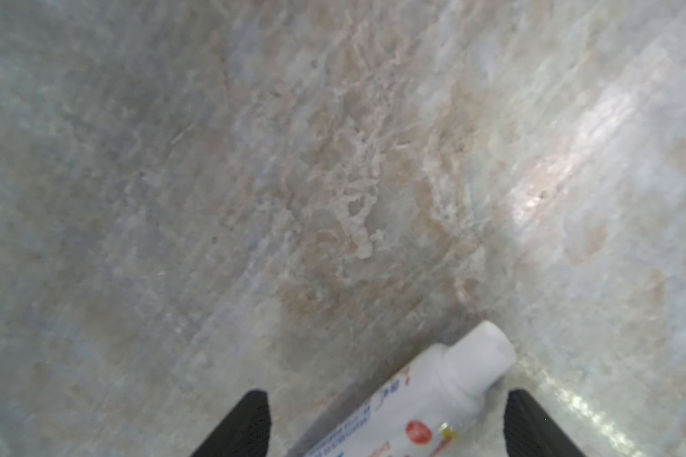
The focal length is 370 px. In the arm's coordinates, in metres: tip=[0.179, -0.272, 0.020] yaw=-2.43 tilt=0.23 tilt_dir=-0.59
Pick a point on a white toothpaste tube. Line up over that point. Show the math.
White toothpaste tube: pixel (401, 430)
Going straight down, the gripper lands at: (389, 403)
Gap right in the picture ≈ 0.004 m
Gap up in the picture ≈ 0.000 m
Picture right, in the arm's axes = (cos(yaw), sin(yaw)) = (cos(-2.43), sin(-2.43)) = (-0.757, -0.653)
Picture up, in the arm's axes = (-sin(yaw), cos(yaw)) = (0.653, -0.757)
Move = gap right × picture right + gap up × picture up = 0.004 × (-0.757, -0.653) + 0.000 × (0.653, -0.757) = (-0.003, -0.003) m
New position = tip + move = (0.179, -0.272) + (-0.003, -0.003) = (0.176, -0.275) m
Length of the move = √((-0.003)² + (-0.003)²) = 0.004 m
Lined up before the move (within 0.02 m)? 0.004 < 0.02, so yes
